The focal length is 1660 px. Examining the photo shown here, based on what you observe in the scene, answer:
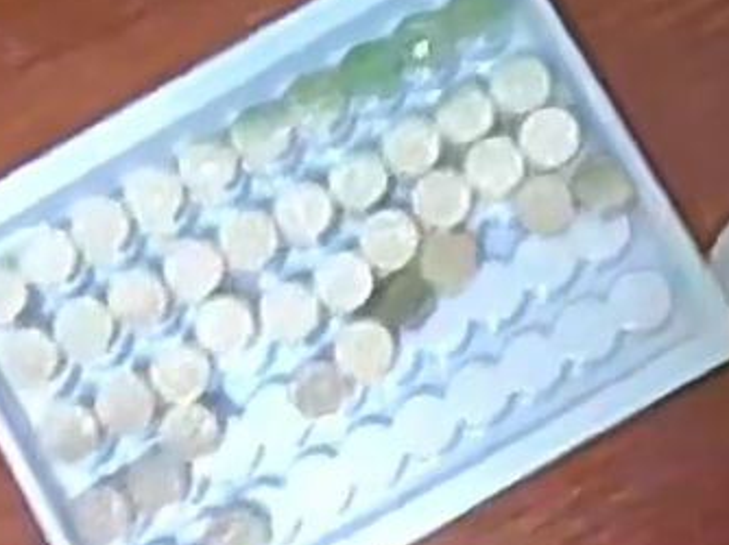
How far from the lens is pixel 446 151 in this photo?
1.022 feet

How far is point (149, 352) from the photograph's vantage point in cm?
31.6

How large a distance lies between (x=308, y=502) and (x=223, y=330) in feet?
0.118

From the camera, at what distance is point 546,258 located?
1.017ft

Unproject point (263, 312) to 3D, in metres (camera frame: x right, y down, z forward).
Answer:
(-0.019, 0.008, 0.315)

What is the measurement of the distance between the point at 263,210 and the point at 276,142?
0.043 feet

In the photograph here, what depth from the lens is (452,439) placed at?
0.309 m

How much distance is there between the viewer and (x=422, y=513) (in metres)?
0.309

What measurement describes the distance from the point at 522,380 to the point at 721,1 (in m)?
0.087

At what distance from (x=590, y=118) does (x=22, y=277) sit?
11.1cm

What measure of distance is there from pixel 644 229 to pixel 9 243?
120 millimetres

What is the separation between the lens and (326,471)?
312 millimetres

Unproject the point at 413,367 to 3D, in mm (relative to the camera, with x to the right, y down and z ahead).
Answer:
(9, 18, 311)

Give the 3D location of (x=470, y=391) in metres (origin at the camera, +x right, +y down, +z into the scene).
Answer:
(0.020, 0.022, 0.310)

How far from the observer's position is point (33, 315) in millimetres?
320

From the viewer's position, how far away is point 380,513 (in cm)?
31.0

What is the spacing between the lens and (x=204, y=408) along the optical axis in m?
0.314
